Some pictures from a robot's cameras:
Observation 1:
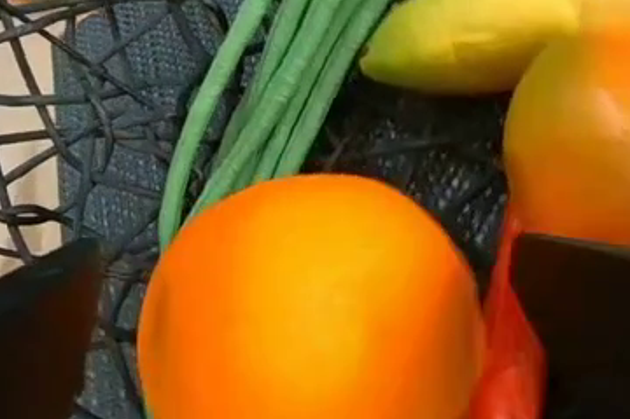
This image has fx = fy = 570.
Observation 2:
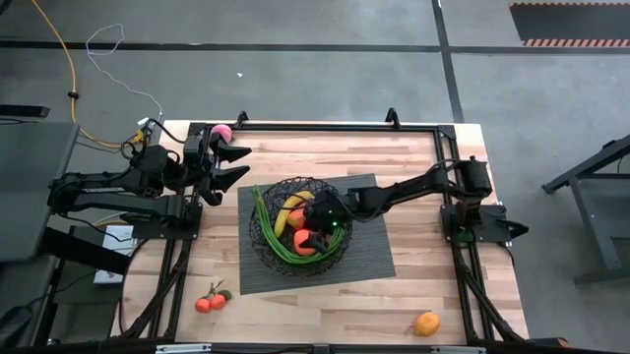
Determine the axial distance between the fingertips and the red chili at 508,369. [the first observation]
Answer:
0.009 metres
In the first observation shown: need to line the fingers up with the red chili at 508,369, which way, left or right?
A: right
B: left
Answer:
A: right
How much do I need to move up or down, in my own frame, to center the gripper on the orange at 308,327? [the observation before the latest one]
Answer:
Down: 0.014 metres
